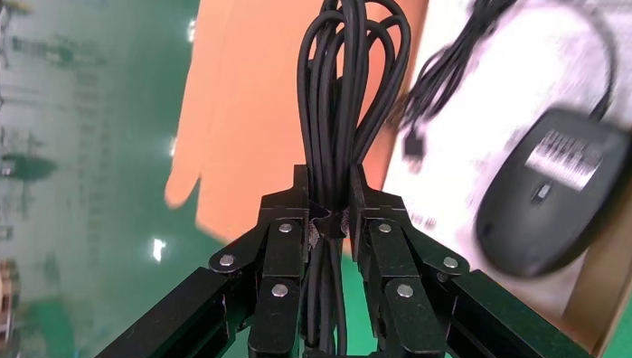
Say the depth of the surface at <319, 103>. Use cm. approximately 15.1 centimeters
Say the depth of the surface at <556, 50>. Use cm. approximately 24.6 centimeters
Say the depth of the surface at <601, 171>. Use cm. approximately 21.6 centimeters
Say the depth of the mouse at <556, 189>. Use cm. approximately 22.8 centimeters
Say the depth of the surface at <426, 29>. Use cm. approximately 29.6 centimeters
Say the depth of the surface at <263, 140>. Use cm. approximately 35.1 centimeters
